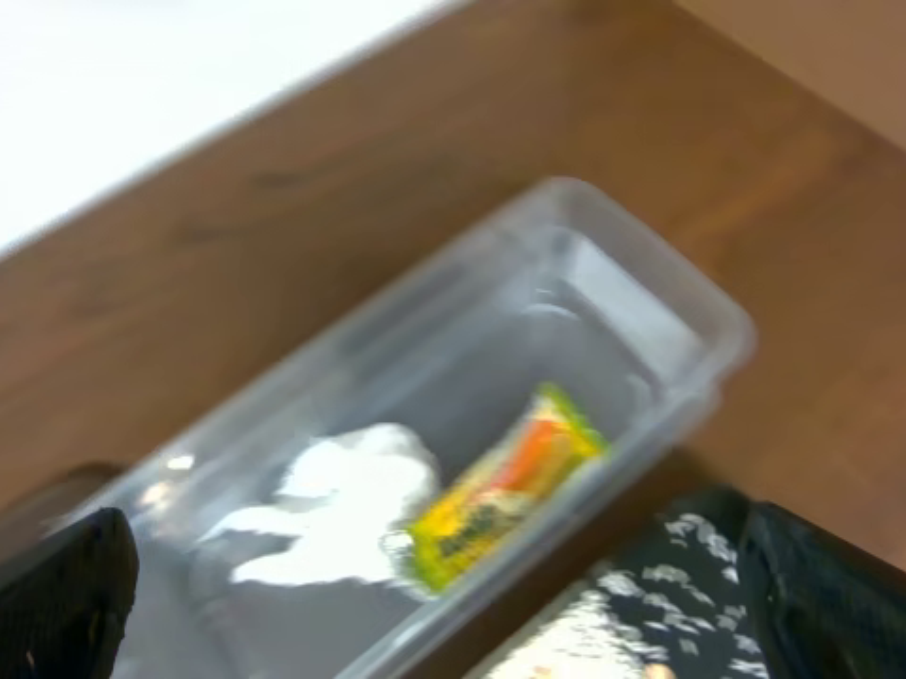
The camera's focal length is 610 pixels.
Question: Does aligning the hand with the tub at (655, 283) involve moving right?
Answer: Yes.

